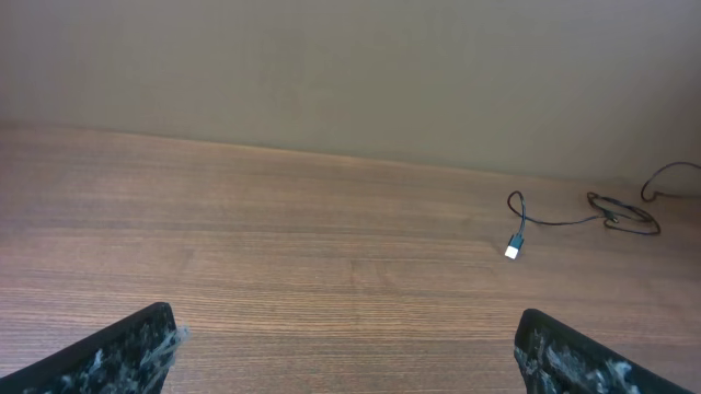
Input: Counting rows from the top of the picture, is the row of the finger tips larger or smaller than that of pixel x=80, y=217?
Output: Larger.
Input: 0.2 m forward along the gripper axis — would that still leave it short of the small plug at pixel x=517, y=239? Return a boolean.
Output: True
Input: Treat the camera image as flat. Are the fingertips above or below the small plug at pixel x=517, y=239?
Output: Below.
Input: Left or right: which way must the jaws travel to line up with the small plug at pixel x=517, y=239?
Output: Right.
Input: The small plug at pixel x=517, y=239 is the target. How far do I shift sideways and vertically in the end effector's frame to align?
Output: 0.212 m right and 0.174 m down.
